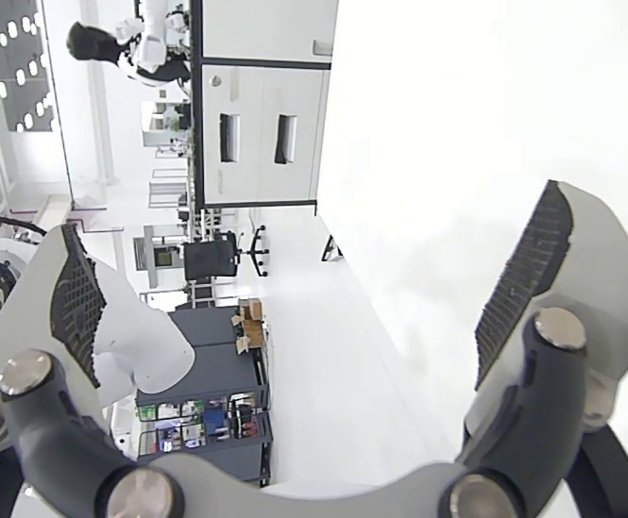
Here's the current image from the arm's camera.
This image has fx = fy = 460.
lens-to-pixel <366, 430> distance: 2.61 metres.
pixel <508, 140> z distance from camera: 0.34 metres.
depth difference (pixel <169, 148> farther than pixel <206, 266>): 1.75 metres.
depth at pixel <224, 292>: 5.79 metres.
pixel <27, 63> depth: 5.76 metres.
